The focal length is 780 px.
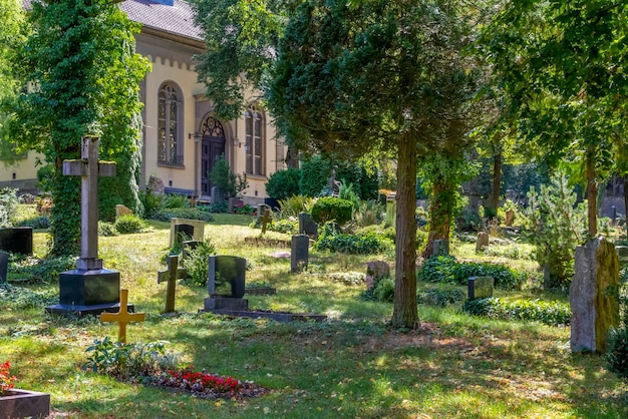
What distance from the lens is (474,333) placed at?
1011 centimetres

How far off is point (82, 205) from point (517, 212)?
896 centimetres

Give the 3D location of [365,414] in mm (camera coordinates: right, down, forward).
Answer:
(413, 1641, 6230)

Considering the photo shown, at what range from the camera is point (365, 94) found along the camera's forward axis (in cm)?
933

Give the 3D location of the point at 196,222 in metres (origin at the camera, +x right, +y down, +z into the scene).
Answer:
(-2.81, 0.30, 18.59)

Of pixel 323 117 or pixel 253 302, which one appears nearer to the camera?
pixel 323 117

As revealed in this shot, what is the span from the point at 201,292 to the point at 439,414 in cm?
798

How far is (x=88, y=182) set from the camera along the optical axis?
1139cm

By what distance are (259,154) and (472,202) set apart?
1289 cm

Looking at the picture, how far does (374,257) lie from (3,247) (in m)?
8.64

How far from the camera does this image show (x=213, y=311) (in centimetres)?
1127

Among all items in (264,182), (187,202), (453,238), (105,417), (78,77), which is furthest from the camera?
(264,182)

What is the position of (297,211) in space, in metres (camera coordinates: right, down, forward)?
(-0.56, 0.05, 26.27)

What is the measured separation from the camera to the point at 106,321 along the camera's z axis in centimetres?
817

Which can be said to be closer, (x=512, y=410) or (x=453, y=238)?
(x=512, y=410)

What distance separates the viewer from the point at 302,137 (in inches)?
407

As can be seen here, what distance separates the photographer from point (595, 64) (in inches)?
316

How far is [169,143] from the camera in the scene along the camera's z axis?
35.0 metres

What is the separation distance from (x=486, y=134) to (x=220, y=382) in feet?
15.1

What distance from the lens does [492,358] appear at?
8.64m

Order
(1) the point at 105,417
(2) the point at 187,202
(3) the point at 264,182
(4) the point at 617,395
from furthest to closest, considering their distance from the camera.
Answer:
1. (3) the point at 264,182
2. (2) the point at 187,202
3. (4) the point at 617,395
4. (1) the point at 105,417

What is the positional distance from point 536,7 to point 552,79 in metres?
0.96

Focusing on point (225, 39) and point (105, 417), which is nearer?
point (105, 417)
